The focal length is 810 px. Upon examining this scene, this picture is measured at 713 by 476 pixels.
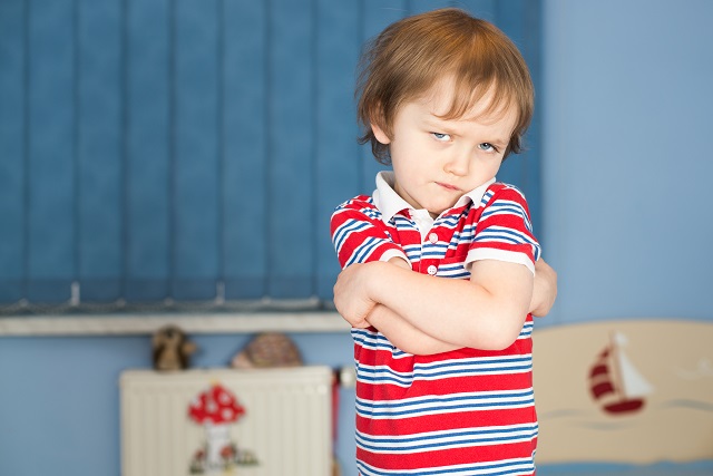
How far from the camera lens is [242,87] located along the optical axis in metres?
2.47

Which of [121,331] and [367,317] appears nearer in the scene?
[367,317]

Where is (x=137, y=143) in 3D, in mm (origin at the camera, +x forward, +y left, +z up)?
(2441, 664, 287)

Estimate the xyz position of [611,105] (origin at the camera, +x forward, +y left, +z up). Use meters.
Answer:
(2.66, -0.84, 0.44)

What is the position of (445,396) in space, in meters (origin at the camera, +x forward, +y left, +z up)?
(0.89, -0.10, -0.18)

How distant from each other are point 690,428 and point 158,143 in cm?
189

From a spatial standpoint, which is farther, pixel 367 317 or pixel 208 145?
pixel 208 145

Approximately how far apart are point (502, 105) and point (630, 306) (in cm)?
193

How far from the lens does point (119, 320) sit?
94.8 inches

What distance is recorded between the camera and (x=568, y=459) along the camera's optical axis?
249cm

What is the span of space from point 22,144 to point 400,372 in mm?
1907

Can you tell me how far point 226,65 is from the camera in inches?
97.2

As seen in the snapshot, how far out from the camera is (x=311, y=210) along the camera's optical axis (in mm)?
2500

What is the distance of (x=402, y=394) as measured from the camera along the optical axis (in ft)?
2.96

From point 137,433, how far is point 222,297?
47 cm

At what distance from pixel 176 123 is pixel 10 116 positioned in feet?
1.63

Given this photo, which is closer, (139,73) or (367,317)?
(367,317)

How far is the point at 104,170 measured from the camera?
2.44 metres

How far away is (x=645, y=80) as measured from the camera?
267cm

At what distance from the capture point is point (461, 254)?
0.93 metres

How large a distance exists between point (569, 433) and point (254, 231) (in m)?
1.16
